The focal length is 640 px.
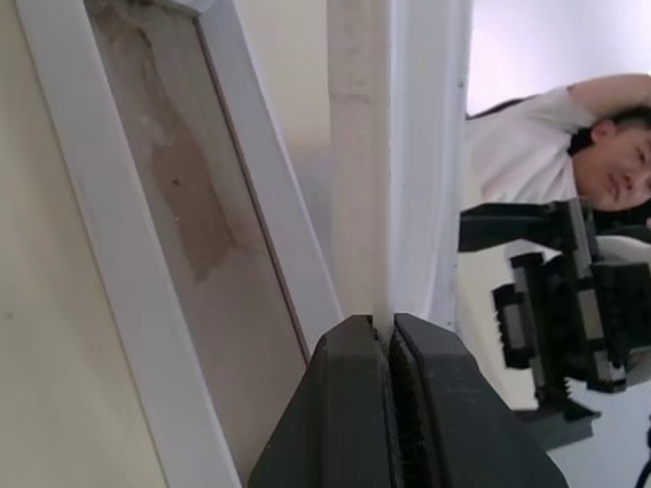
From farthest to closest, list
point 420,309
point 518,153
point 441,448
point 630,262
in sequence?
1. point 518,153
2. point 630,262
3. point 420,309
4. point 441,448

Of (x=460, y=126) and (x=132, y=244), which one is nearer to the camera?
(x=460, y=126)

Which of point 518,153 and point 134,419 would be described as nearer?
point 134,419

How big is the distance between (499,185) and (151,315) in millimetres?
908

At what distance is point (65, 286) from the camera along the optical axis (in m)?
0.157

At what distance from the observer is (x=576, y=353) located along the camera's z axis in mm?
254

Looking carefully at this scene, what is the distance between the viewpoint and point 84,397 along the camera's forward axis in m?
0.151

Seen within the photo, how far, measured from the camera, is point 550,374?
262 millimetres

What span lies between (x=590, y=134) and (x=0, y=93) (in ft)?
3.632

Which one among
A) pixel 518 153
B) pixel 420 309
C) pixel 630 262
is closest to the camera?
pixel 420 309

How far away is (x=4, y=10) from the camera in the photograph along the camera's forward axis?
17.4 centimetres

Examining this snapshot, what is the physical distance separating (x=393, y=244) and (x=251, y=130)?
16.4cm

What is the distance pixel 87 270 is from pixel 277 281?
3.65 inches

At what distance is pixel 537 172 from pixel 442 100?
0.997 metres

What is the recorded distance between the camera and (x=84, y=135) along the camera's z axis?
0.173 m

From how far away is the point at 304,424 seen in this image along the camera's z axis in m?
0.070

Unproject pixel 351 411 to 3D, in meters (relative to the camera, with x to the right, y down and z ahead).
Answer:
(0.003, 0.019, 0.070)

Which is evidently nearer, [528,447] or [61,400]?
[528,447]

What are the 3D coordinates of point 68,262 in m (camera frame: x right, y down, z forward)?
(-0.066, 0.005, 0.161)

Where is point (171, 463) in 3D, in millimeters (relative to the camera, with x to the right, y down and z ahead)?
(-41, 58, 162)

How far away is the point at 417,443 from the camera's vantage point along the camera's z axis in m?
0.068

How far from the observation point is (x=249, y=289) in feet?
0.752

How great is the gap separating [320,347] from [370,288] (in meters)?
0.016
